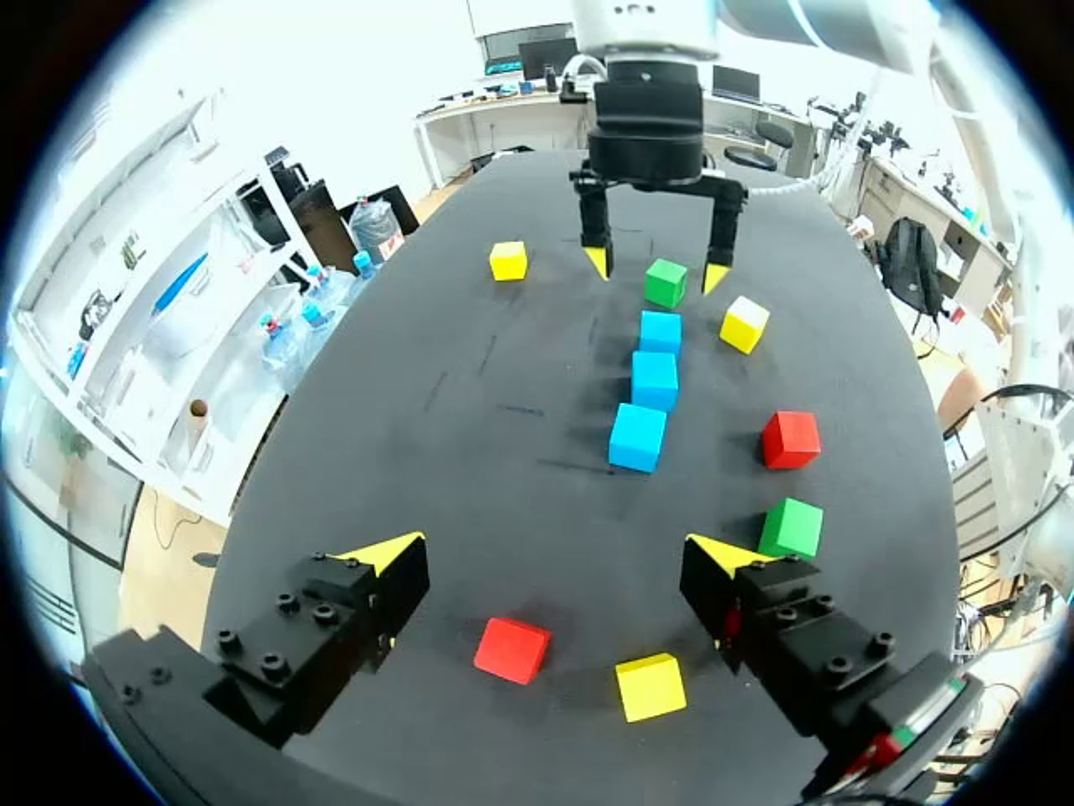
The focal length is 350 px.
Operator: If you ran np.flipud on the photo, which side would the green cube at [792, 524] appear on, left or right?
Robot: right
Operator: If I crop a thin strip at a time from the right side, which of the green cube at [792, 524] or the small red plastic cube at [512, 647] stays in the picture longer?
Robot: the small red plastic cube
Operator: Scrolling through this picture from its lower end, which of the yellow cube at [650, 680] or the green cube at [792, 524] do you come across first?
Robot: the yellow cube
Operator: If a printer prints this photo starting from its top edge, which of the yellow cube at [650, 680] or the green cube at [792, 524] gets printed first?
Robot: the green cube
